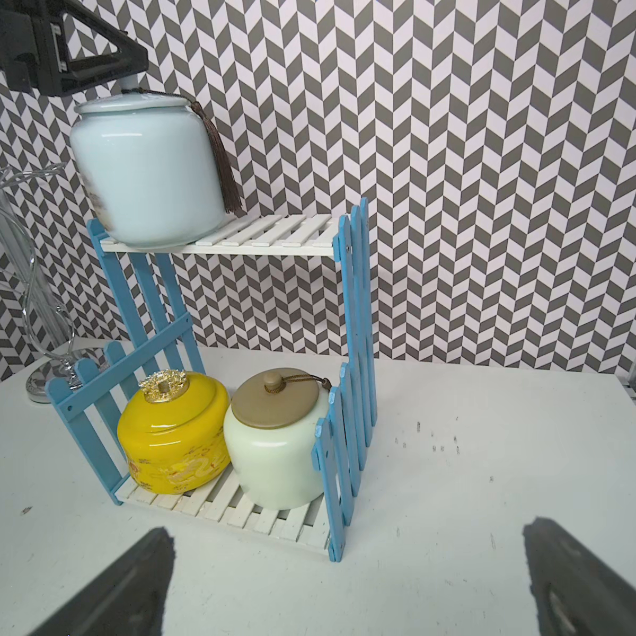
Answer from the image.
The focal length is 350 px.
> Tell me how to nudge the arm so it's aiming right at the pale blue canister located at (140, 142).
[A] 17 centimetres to the left, 9 centimetres up [B] 17 centimetres to the right, 9 centimetres down [C] 17 centimetres to the left, 9 centimetres down [D] 17 centimetres to the right, 9 centimetres up
[A]
> Is the gripper currently to the right of the glossy yellow canister located at (172, 418), so that it must move left?
[A] No [B] Yes
[B]
> The gripper tips — how far from the tan lid located at (275, 398)?
[A] 15 centimetres [B] 42 centimetres [C] 21 centimetres [D] 29 centimetres
[D]
> What's the approach-axis offset to the pale blue canister located at (140, 142) from the fingertips?
[A] 60 centimetres [B] 13 centimetres [C] 6 centimetres [D] 28 centimetres
[D]
